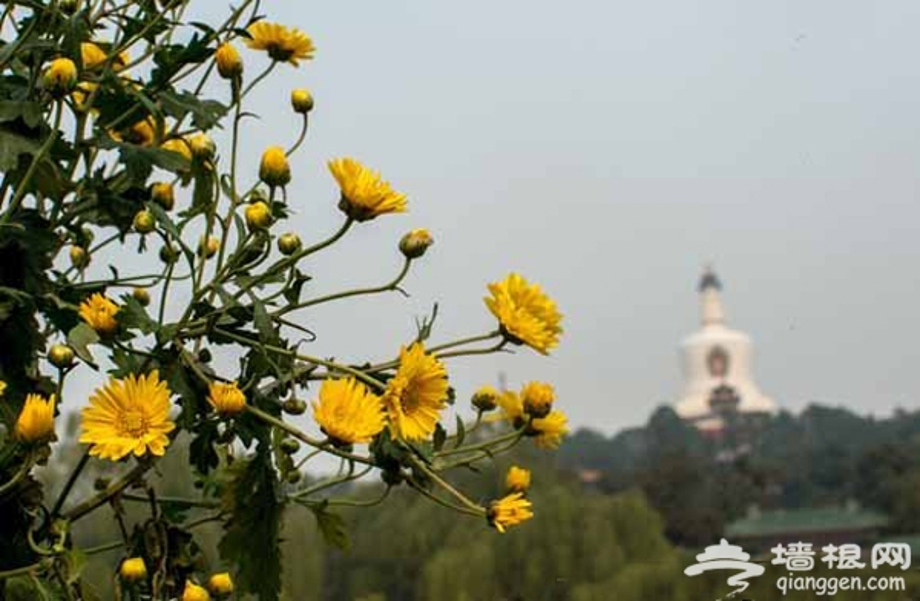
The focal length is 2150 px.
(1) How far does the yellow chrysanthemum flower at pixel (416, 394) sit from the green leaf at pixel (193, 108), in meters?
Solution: Measured in 3D, the distance from the green leaf at pixel (193, 108) to the yellow chrysanthemum flower at pixel (416, 394) is 0.207 m.
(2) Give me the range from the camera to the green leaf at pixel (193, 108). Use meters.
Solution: The camera is separated from the green leaf at pixel (193, 108) by 1.148 m.
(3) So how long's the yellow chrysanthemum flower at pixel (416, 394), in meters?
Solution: From one end to the other, the yellow chrysanthemum flower at pixel (416, 394) is roughly 0.047 m.
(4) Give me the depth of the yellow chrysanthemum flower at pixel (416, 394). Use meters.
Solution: The z-distance from the camera to the yellow chrysanthemum flower at pixel (416, 394) is 1.071 m.
